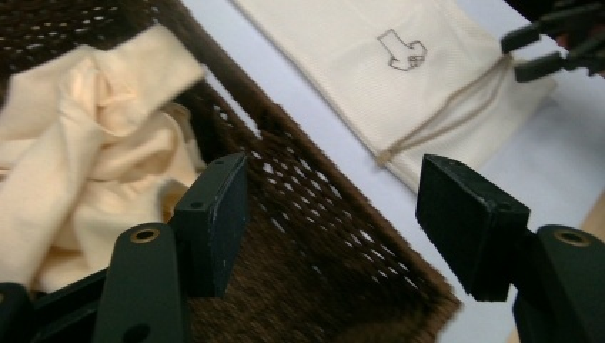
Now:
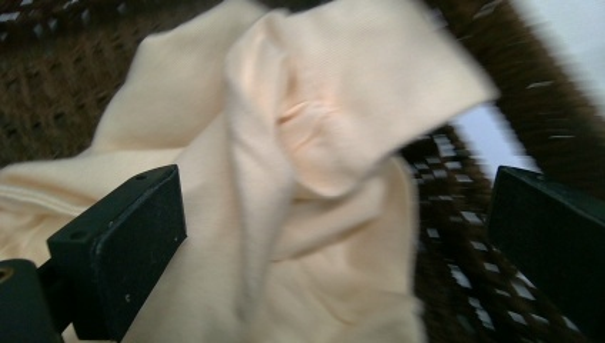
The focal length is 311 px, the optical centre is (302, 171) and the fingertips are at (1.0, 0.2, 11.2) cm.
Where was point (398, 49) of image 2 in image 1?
[164, 58]
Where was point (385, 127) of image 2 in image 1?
[152, 98]
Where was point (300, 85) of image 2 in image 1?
[112, 87]
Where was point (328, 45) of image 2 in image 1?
[127, 63]
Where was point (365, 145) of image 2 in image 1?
[142, 108]
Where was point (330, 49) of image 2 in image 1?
[128, 65]
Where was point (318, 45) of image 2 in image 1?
[121, 64]
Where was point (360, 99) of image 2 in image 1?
[145, 88]
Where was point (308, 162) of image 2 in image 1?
[114, 123]
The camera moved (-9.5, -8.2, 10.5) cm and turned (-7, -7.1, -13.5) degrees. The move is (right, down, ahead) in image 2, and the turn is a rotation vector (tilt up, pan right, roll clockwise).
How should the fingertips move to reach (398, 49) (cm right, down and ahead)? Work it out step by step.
In image 1: (164, 58)
Lens distortion: small
With the camera's turn undone = (164, 58) rotated by (7, 7.1, 13.5) degrees = (236, -7)
Shift in x = 236 - 398 = -162 px
Pixels from centre = 236 - 302 = -66 px
Depth = (focal length * move right - pixels from centre * move ahead) / shift = (311 * (-9.5) - (-66) * 10.5) / (-162) = (-2954.5 - (-693)) / (-162) = -2261.5 / (-162) = 14.0 cm
Right of the camera = (x - centre x) * depth / focal length = (398 - 302) * 14.0 / 311 = 4.3 cm
Down from the camera = (y - centre y) * depth / focal length = (49 - 171) * 14.0 / 311 = -5.5 cm
Offset = (right, down, depth) - fingertips = (4.3, -5.5, 14.0) - (1.0, 0.2, 11.2) = (3.3, -5.7, 2.8) cm
Between the fingers? no
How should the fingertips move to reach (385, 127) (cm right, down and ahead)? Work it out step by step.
In image 1: (152, 98)
Lens distortion: small
With the camera's turn undone = (152, 98) rotated by (7, 7.1, 13.5) degrees = (217, 32)
Shift in x = 217 - 385 = -168 px
Pixels from centre = 217 - 302 = -85 px
Depth = (focal length * move right - pixels from centre * move ahead) / shift = (311 * (-9.5) - (-85) * 10.5) / (-168) = (-2954.5 - (-892.5)) / (-168) = -2062 / (-168) = 12.3 cm
Right of the camera = (x - centre x) * depth / focal length = (385 - 302) * 12.3 / 311 = 3.3 cm
Down from the camera = (y - centre y) * depth / focal length = (127 - 171) * 12.3 / 311 = -1.7 cm
Offset = (right, down, depth) - fingertips = (3.3, -1.7, 12.3) - (1.0, 0.2, 11.2) = (2.3, -1.9, 1.1) cm
Between the fingers? no
